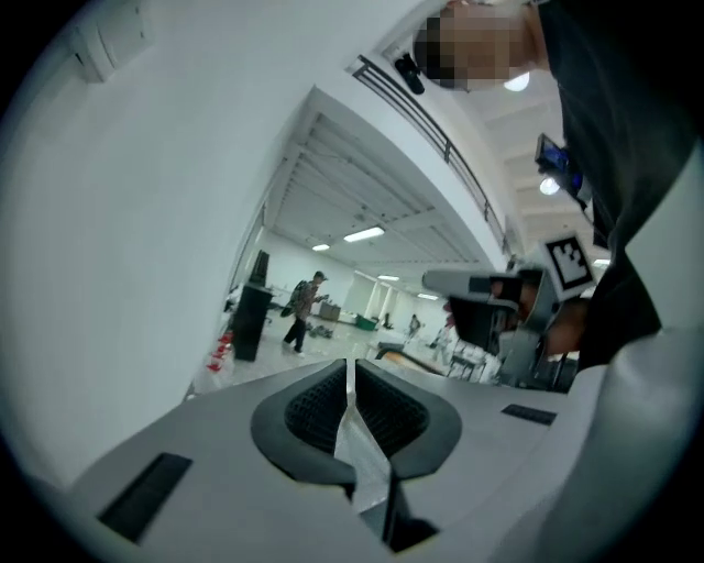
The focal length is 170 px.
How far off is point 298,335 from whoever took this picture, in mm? Roughly 2922 millimeters.
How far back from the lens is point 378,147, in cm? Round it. 123 centimeters, roughly.
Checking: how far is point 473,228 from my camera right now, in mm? The depth is 1913 millimeters.
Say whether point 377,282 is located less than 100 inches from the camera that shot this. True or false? false
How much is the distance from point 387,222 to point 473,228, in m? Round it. roughly 1.51 meters
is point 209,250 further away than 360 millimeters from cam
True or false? true
